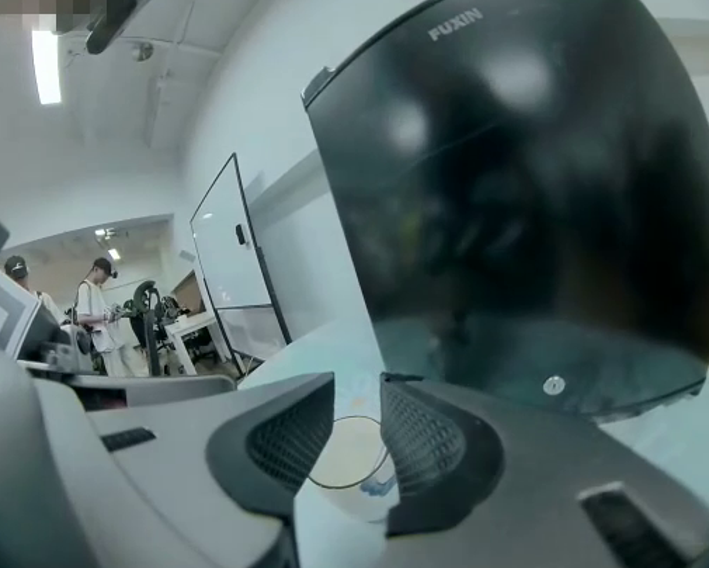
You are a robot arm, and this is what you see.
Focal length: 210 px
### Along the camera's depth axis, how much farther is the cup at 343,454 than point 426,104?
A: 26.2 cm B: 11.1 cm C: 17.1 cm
B

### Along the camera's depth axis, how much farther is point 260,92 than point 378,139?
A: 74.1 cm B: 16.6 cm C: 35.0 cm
A

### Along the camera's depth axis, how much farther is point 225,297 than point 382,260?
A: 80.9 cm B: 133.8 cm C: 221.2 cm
B

